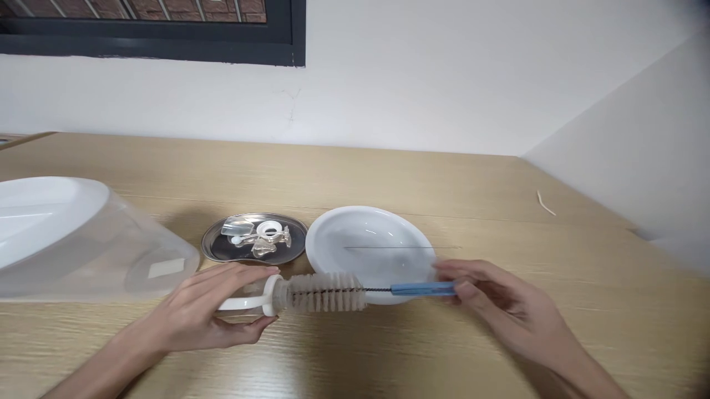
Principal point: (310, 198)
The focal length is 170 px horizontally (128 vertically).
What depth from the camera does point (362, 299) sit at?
19.1 centimetres

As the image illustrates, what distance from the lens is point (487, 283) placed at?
19.4 cm

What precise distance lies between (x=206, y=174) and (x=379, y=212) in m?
0.496

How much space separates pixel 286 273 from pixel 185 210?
29.7cm

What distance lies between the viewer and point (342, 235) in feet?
0.998

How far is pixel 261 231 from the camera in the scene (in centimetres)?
34.5

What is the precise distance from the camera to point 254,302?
17.6 cm

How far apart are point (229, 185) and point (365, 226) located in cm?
38.5

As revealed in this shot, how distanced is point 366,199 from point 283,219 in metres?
0.222

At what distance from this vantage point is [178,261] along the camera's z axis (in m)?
0.297

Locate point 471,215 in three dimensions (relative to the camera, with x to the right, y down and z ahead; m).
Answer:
(0.381, 0.053, 0.408)

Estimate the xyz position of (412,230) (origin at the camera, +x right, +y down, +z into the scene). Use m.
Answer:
(0.177, 0.073, 0.298)

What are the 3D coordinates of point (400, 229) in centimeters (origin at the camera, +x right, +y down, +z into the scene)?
(15.7, 7.2, 30.1)

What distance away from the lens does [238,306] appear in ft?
0.562

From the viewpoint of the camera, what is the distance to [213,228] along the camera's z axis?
34.0 centimetres

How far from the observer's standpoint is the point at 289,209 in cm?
40.7

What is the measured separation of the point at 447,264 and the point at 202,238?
381mm
